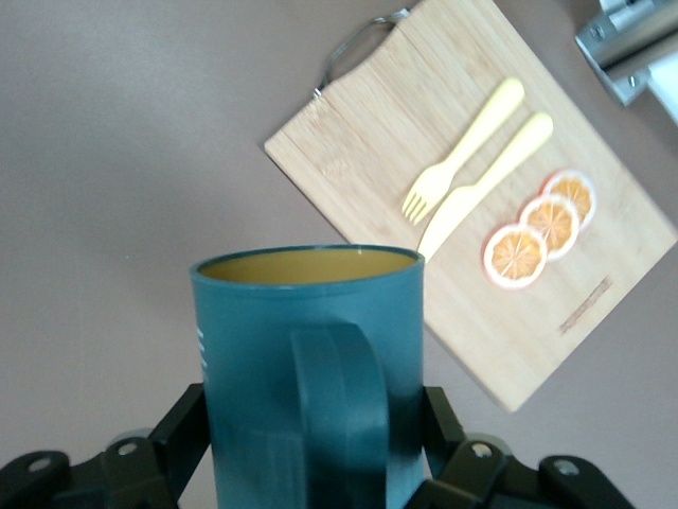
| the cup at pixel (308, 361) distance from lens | 101 millimetres |
